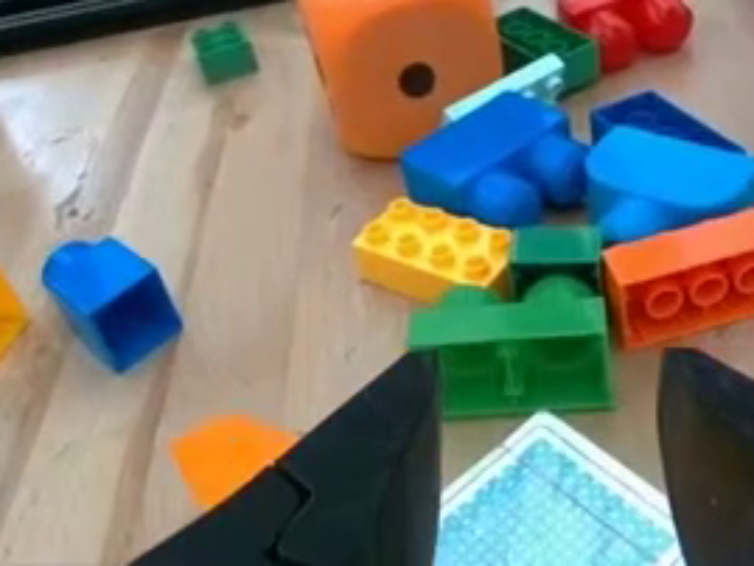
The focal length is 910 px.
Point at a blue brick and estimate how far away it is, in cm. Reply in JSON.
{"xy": [107, 290], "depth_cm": 33.9}
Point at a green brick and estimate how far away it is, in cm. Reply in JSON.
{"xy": [519, 351], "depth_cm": 28.6}
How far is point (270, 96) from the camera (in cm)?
50.7
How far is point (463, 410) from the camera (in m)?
0.30
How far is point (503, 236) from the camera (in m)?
0.34
